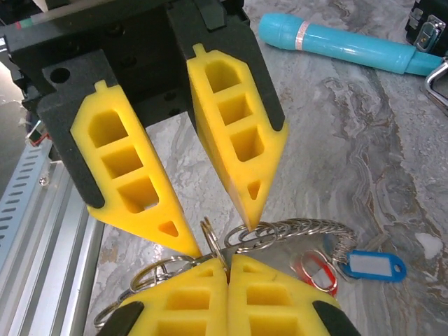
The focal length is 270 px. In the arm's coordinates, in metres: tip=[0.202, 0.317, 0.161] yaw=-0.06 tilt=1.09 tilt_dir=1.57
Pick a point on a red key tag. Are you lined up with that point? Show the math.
Red key tag: at (318, 270)
Spot straight below the gripper: (250, 328)
Gap right in the picture ≈ 0.061 m
Gap up in the picture ≈ 0.041 m
Picture right, in the arm's axes = (cos(yaw), sin(yaw)) = (cos(-0.06), sin(-0.06)) = (0.998, -0.060)
Picture up, in the arm's axes = (-sin(yaw), cos(yaw)) = (0.060, 0.998)
Move = gap right · picture right + gap up · picture up = 0.061 · (0.998, -0.060) + 0.041 · (0.060, 0.998) = (0.063, 0.037) m
Goal = tip + move = (0.202, 0.317) + (0.063, 0.037) = (0.265, 0.354) m
Distance to move = √(0.063² + 0.037²) = 0.073 m
Lined up (within 0.02 m)? 0.073 ≥ 0.02, so no
